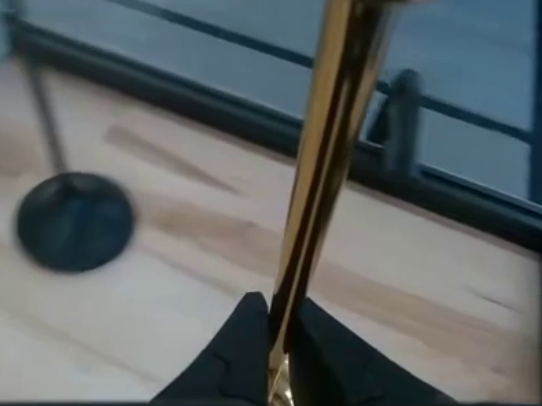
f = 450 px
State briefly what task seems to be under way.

Gripping a shiny gold object

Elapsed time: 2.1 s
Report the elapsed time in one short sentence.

The elapsed time is 2.1 s.

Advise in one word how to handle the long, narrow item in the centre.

Gently

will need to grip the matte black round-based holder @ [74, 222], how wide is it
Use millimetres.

66

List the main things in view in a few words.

Gold object, black round base, wooden surface, black gripper

